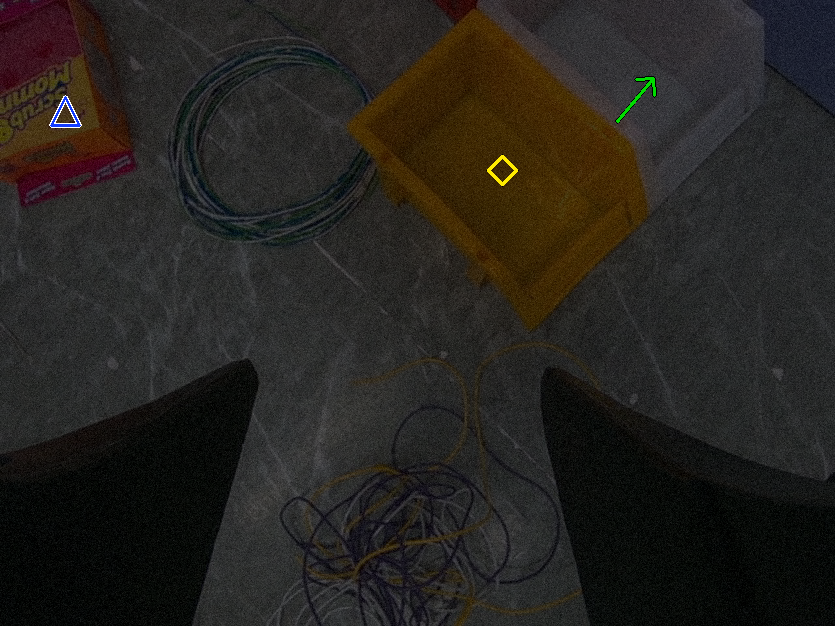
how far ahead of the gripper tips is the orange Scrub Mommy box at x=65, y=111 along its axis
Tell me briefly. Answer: 27.7 cm.
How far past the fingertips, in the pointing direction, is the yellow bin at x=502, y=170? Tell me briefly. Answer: Roughly 26.2 cm.
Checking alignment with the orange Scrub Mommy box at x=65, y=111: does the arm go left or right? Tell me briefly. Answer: The answer is left.
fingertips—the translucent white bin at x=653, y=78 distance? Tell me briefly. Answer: The fingertips are 37.9 cm from the translucent white bin at x=653, y=78.
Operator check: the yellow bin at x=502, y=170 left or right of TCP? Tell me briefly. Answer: The yellow bin at x=502, y=170? right.
